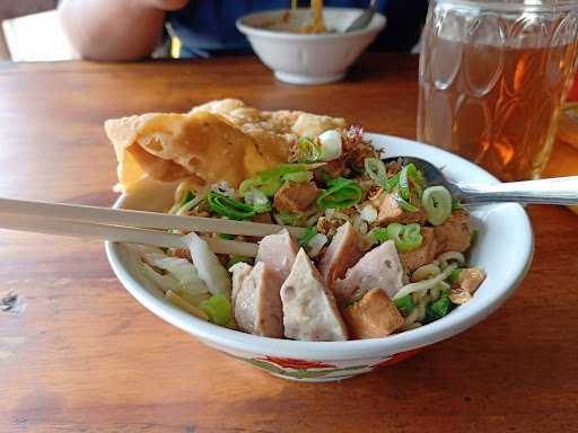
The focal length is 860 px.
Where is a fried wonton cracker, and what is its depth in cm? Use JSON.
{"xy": [209, 142], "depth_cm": 40.0}
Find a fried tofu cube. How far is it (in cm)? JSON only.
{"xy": [373, 316], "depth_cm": 33.1}
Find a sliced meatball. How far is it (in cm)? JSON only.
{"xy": [309, 306], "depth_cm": 33.0}
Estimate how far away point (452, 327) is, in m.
0.315
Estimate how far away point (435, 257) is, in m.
0.387
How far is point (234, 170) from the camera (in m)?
0.409
